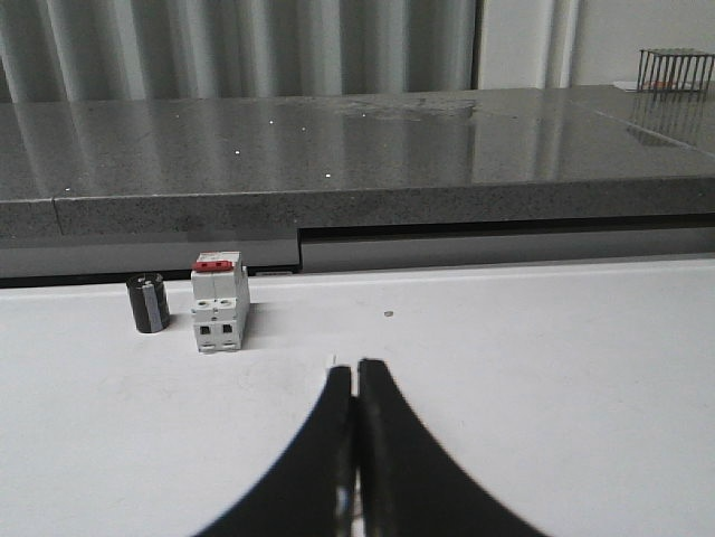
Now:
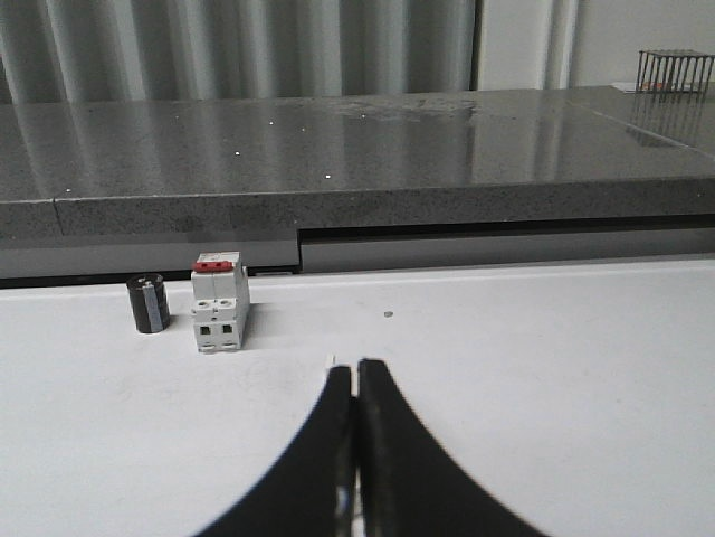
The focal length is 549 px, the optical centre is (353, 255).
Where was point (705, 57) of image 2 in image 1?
[706, 56]
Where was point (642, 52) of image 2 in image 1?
[643, 51]
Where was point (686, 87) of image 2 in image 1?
[687, 86]
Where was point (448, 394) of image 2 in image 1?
[449, 394]
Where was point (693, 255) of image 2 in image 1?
[694, 255]
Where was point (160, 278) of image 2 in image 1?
[160, 277]
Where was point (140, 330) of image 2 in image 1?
[140, 330]
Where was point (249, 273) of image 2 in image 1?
[249, 273]
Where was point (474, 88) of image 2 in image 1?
[474, 87]
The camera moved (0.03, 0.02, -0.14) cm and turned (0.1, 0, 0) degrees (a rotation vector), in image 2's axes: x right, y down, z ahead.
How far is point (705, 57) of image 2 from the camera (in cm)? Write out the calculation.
In image 1: (706, 56)
Lens distortion: small
With the camera's turn undone = (706, 56) rotated by (-0.1, 0, 0) degrees = (706, 57)
Disparity in x = 706 − 705 = 1 px, too small to triangulate
Depth by eye ≈ 98.9 cm
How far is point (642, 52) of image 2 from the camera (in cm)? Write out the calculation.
In image 1: (643, 51)
Lens distortion: small
With the camera's turn undone = (643, 51) rotated by (-0.1, 0, 0) degrees = (643, 52)
Disparity in x = 643 − 642 = 1 px, too small to triangulate
Depth by eye ≈ 109.4 cm
